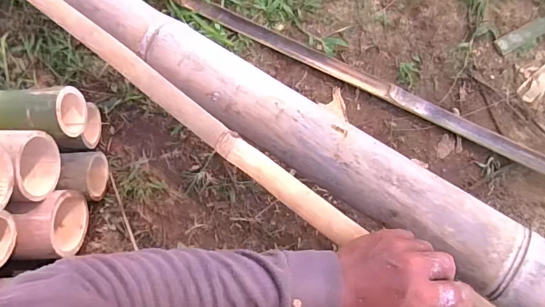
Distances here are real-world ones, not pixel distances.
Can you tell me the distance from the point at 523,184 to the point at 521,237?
30.9 cm

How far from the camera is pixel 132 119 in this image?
724 millimetres

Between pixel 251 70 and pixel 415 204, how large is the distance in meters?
0.278

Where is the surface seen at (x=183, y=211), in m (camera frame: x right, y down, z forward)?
(-0.143, 0.094, 0.656)

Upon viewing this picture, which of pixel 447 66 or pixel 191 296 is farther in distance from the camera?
pixel 447 66

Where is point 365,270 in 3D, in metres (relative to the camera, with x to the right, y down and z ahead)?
(0.080, 0.100, 0.331)

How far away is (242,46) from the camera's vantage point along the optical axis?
0.765 meters

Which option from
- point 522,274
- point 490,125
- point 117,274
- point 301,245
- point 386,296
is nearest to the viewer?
point 117,274

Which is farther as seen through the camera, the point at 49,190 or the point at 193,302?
the point at 49,190

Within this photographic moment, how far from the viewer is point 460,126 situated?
0.697 meters

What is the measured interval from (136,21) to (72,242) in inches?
13.04

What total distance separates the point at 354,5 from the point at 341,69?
162mm

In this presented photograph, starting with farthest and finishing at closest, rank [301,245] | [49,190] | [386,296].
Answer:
[301,245] > [49,190] > [386,296]

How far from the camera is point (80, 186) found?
616 millimetres

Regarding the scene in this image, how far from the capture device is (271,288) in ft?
1.038

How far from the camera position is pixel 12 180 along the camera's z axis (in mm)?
477

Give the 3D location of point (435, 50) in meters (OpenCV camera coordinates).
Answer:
(0.328, -0.207, 0.762)

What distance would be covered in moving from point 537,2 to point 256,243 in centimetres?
78.1

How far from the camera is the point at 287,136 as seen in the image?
50.0 cm

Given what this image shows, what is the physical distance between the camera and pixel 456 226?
0.431 m

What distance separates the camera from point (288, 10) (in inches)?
31.49

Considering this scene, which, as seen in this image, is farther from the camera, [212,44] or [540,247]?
[212,44]

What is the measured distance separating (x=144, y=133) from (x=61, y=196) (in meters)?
0.197
